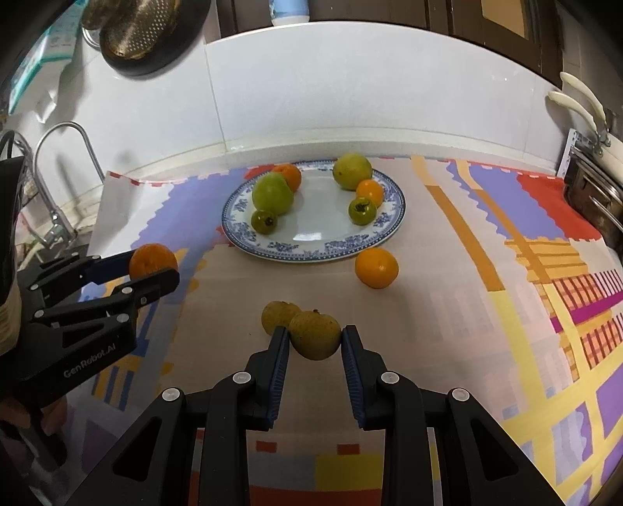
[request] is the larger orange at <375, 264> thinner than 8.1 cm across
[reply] Yes
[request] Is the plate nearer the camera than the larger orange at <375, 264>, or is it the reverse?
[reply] larger orange
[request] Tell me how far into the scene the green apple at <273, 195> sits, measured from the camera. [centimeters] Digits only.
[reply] 24.2
